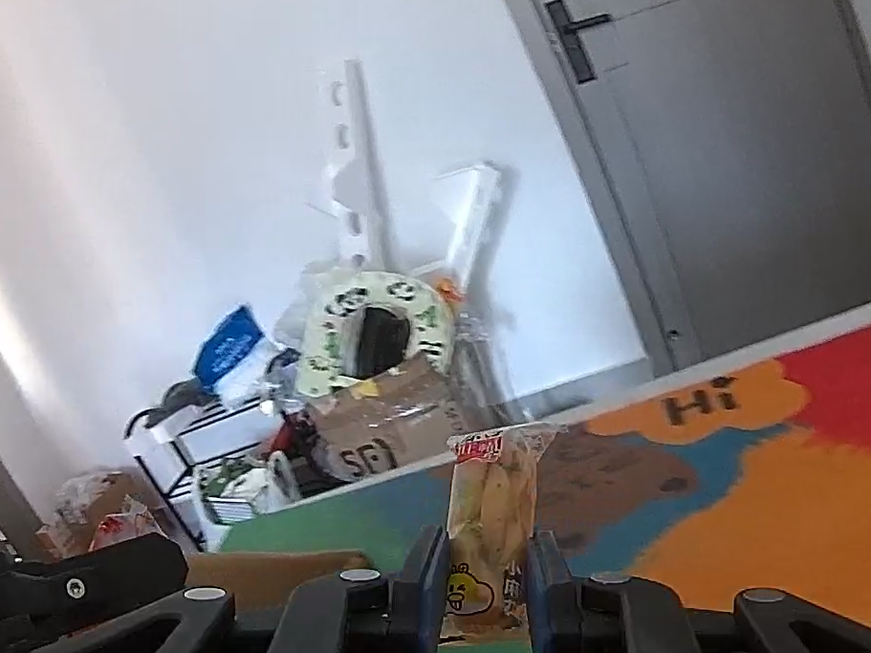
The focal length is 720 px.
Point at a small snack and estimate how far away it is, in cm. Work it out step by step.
Location: (493, 488)
Opposite edges: (446, 525), (532, 529)
Span in pixels = √((532 − 446)² + (529 − 525)²) = 86 px
Physical span ≈ 1.7 cm
Distance from the camera = focal length × physical span ÷ span in pixels = 720 × 1.7 ÷ 86 = 14.2 cm
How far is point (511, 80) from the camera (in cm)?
172.4
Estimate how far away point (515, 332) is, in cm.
202.2
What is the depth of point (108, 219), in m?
1.999
